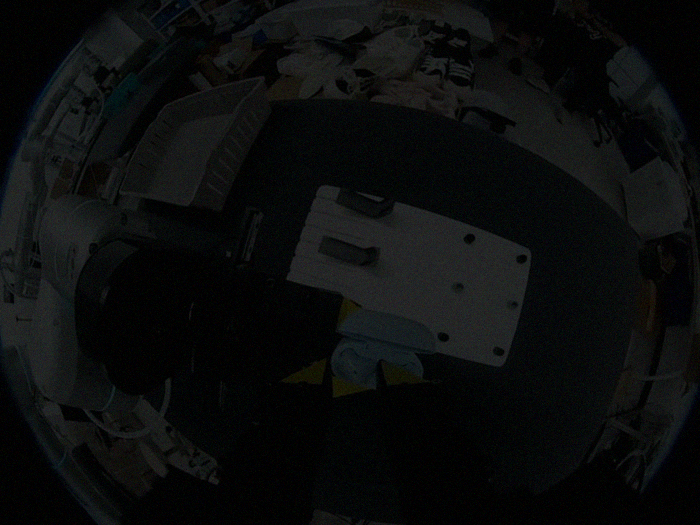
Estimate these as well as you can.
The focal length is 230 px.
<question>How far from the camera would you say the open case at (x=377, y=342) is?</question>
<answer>That's 4.4 in.</answer>
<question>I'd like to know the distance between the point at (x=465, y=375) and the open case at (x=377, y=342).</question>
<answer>It comes to 8.2 in.</answer>
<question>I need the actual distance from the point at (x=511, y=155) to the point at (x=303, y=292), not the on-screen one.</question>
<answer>Just about 14.3 in.</answer>
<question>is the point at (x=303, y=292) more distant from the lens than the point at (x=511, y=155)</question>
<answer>nope</answer>
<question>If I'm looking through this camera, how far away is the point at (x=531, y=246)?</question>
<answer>9.8 in.</answer>
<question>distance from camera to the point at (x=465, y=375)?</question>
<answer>9.8 in from the camera.</answer>
